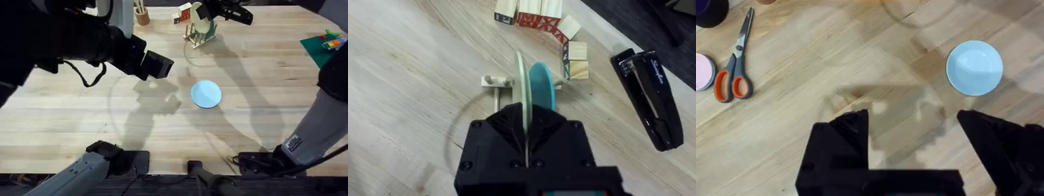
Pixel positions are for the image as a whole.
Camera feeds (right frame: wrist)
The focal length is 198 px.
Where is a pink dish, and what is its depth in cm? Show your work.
Location: (704, 70)
Endpoints: (706, 55), (706, 89)
Apparent span = 89 - 55 = 34 px
Actual span ≈ 7.1 cm
Depth = focal length · actual span / apparent span = 198 · 7.1 / 34 = 41.3 cm
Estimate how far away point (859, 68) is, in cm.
42.2
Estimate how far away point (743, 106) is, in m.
0.426
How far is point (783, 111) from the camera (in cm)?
42.3
